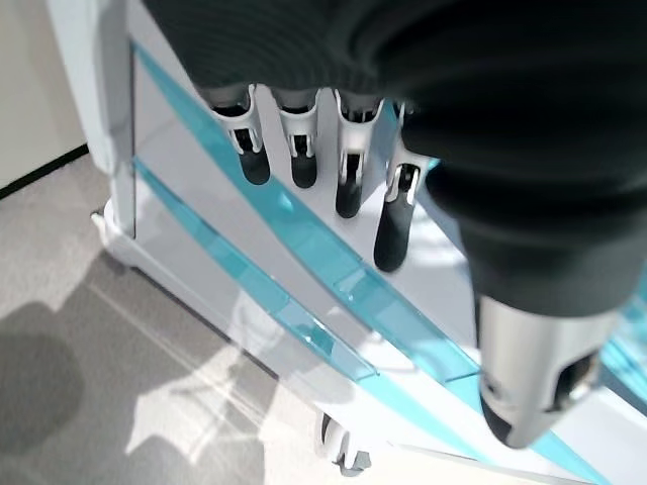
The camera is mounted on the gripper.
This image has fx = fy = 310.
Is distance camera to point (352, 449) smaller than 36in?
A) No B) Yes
B)
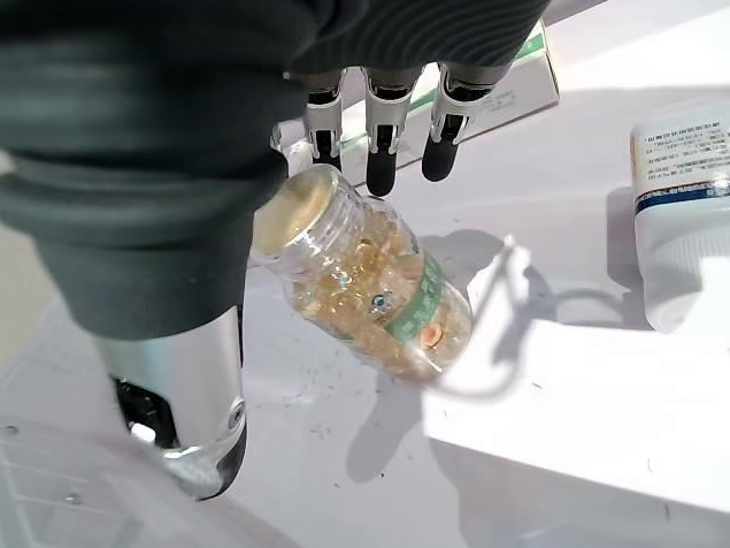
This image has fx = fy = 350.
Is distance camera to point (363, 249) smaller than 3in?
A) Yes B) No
B)
